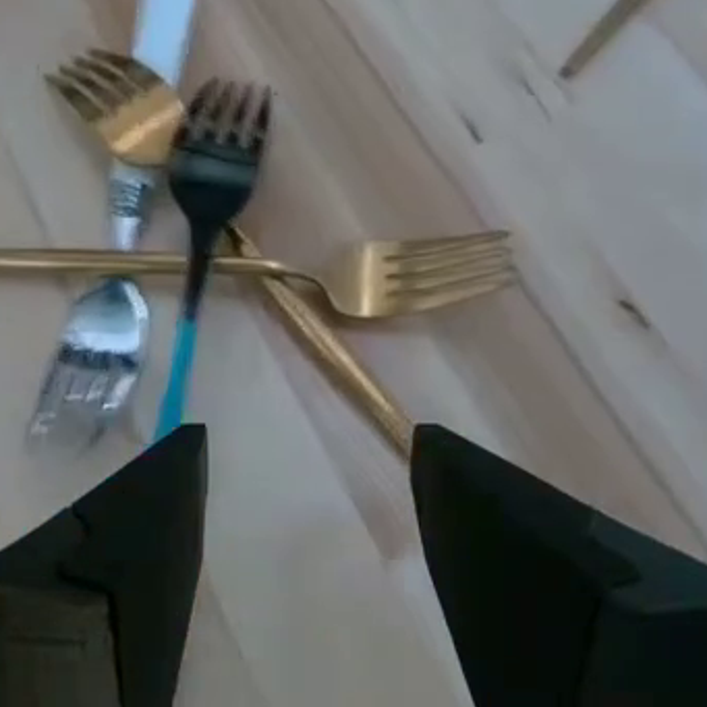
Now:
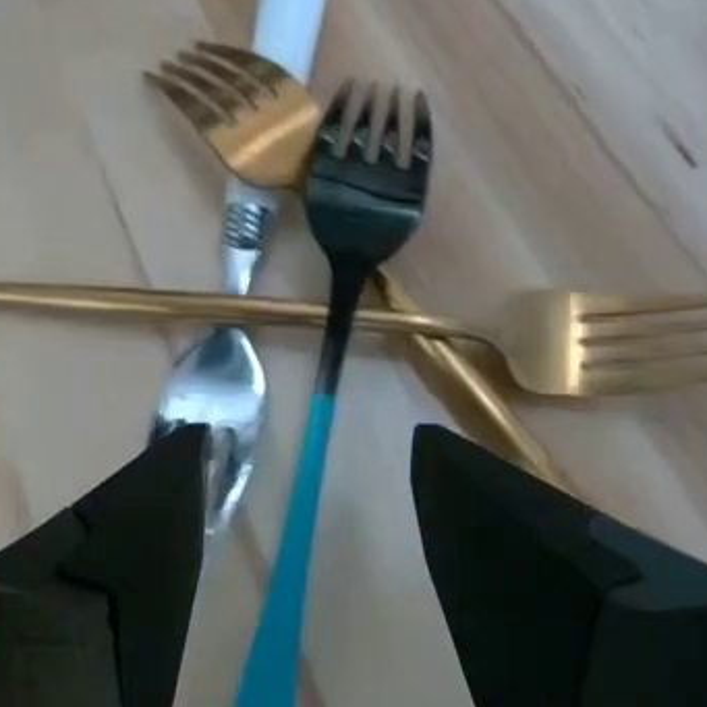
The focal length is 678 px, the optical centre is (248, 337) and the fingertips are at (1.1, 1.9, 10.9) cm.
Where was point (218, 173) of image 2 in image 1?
[104, 156]
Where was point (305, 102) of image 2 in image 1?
[173, 99]
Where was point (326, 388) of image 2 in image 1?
[187, 316]
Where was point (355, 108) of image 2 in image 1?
[212, 103]
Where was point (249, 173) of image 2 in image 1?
[129, 155]
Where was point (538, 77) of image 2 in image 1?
[364, 75]
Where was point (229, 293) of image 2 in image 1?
[115, 250]
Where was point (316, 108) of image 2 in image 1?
[181, 104]
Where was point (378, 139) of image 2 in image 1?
[227, 126]
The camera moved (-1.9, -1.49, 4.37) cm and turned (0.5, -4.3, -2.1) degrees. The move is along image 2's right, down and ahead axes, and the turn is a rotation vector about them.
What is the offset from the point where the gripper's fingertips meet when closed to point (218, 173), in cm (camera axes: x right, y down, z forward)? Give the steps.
Same point in image 1: (104, 156)
Lens distortion: small
With the camera's turn undone = (104, 156) rotated by (-0.5, 4.3, 2.1) degrees = (163, 160)
Disparity in x = 163 − 218 = -55 px
Pixels from centre = 163 − 248 = -85 px
Depth = (focal length × move right − pixels from centre × move ahead) / disparity = (678 × (-1.9) − (-85) × 4.37) / (-55) = (-1288.2 − (-371.45)) / (-55) = -916.75 / (-55) = 16.7 cm
Right of the camera = (x − centre x) × depth / focal length = (218 − 248) × 16.7 / 678 = -0.7 cm
Down from the camera = (y − centre y) × depth / focal length = (173 − 337) × 16.7 / 678 = -4.0 cm
From the fingertips = (right, down, depth) − fingertips = (-0.7, -4.0, 16.7) − (1.1, 1.9, 10.9) = (-1.8, -5.9, 5.8) cm
Is that point where the fingertips would close? no
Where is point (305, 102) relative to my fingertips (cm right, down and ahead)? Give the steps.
Same point in image 1: (173, 99)
Lens distortion: small
With the camera's turn undone = (173, 99) rotated by (-0.5, 4.3, 2.1) degrees = (233, 105)
Disparity in x = 233 − 305 = -72 px
Pixels from centre = 233 − 248 = -15 px
Depth = (focal length × move right − pixels from centre × move ahead) / disparity = (678 × (-1.9) − (-15) × 4.37) / (-72) = (-1288.2 − (-65.55)) / (-72) = -1222.65 / (-72) = 17.0 cm
Right of the camera = (x − centre x) × depth / focal length = (305 − 248) × 17.0 / 678 = 1.4 cm
Down from the camera = (y − centre y) × depth / focal length = (102 − 337) × 17.0 / 678 = -5.9 cm
From the fingertips = (right, down, depth) − fingertips = (1.4, -5.9, 17.0) − (1.1, 1.9, 10.9) = (0.3, -7.8, 6.1) cm
Is that point where the fingertips would close? no
